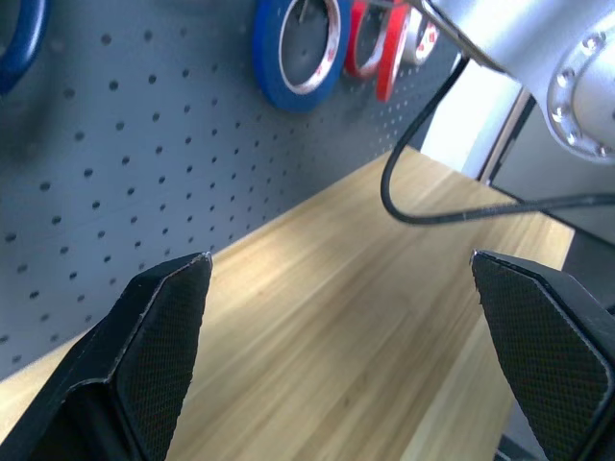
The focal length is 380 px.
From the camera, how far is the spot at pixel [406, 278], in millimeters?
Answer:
approximately 406 mm
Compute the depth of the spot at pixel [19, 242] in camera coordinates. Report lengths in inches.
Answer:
approximately 9 in
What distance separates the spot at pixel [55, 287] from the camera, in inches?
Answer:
approximately 10 in
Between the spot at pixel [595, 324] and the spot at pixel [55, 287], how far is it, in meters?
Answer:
approximately 0.29 m
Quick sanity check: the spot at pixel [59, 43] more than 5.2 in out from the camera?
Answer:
yep
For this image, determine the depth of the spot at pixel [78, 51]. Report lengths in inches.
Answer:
approximately 7 in
